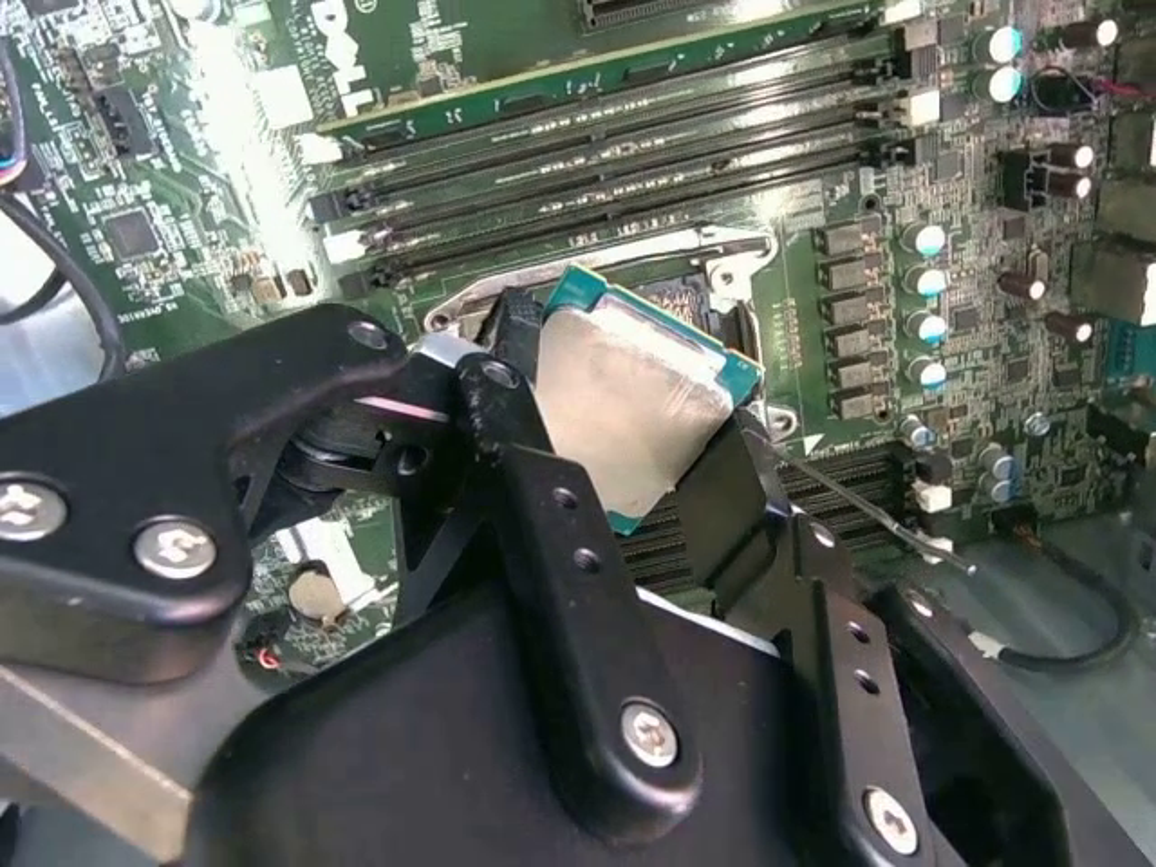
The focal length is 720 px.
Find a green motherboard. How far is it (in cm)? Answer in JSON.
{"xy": [792, 172], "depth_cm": 19.4}
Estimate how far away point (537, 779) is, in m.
0.061
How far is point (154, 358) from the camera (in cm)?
20.8
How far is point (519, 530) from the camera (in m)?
0.080
